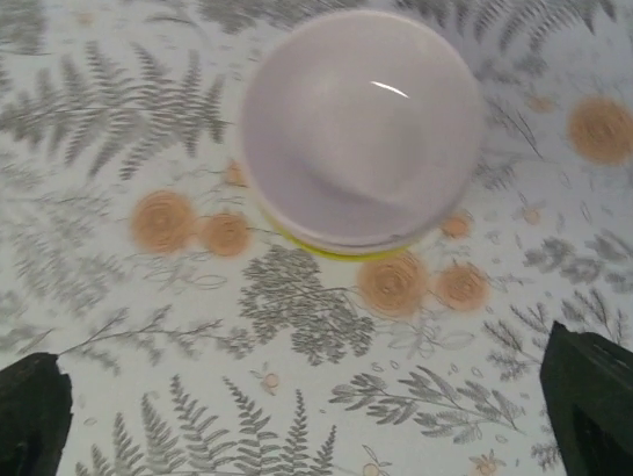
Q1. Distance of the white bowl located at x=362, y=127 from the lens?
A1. about 26.4 cm

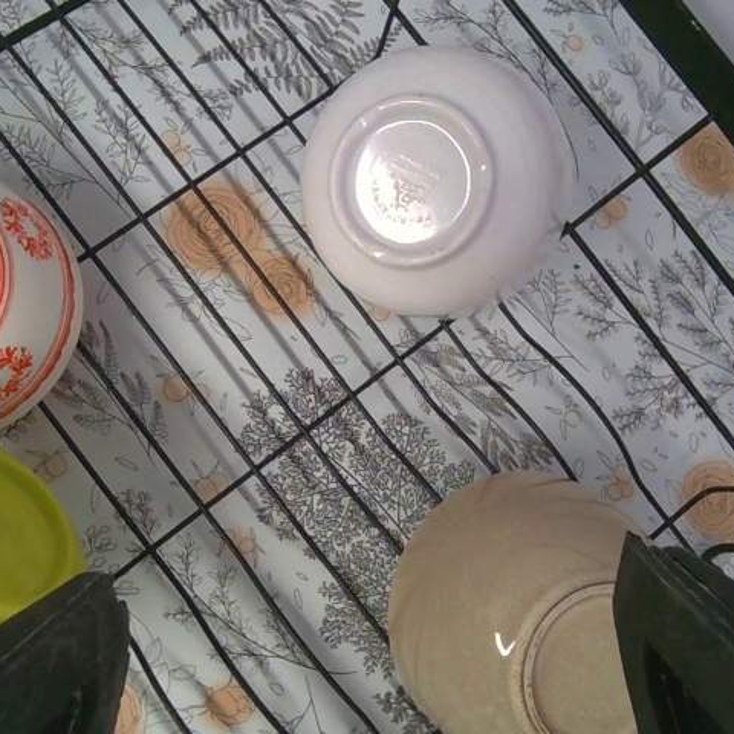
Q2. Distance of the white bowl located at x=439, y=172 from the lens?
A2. about 23.2 cm

